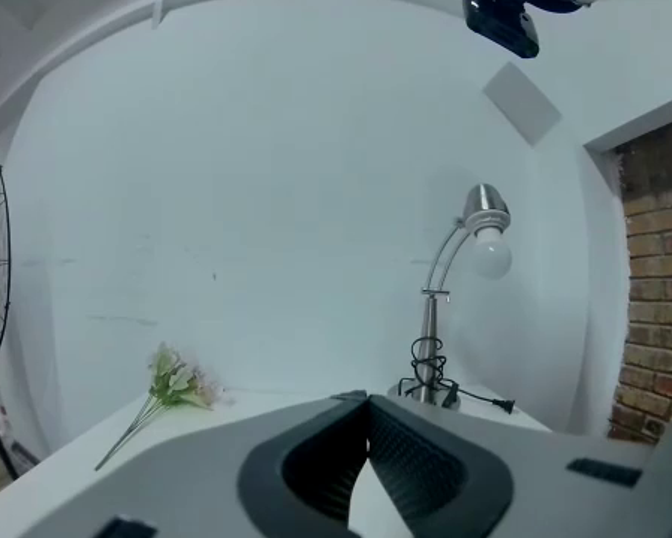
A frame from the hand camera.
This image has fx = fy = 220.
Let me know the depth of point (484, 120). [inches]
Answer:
20.1 in
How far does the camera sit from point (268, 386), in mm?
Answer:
451 mm
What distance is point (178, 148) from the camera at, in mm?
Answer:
491 mm
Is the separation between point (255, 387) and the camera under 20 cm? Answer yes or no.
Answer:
no
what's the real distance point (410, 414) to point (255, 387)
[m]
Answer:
0.473 m
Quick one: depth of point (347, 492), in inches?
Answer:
2.9 in
